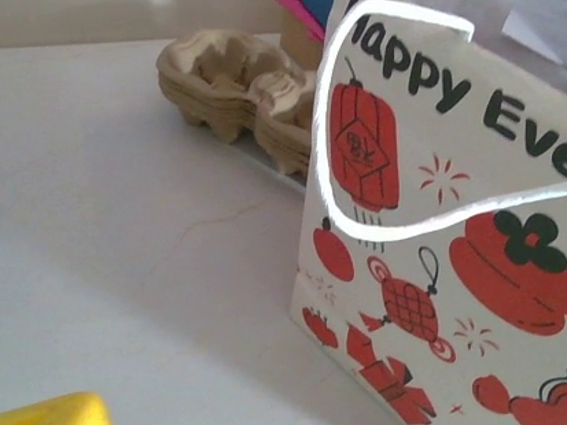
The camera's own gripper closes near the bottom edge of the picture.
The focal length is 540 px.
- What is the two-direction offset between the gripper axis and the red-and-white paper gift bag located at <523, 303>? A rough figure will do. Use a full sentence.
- The sideways and vertical offset from the gripper's axis to the red-and-white paper gift bag located at <523, 303> is 7 cm right and 5 cm down.
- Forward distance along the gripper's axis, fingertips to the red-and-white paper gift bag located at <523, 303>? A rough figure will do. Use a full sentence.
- The forward offset of the red-and-white paper gift bag located at <523, 303> from the gripper's fingertips along the gripper's pointing direction is 11 cm.
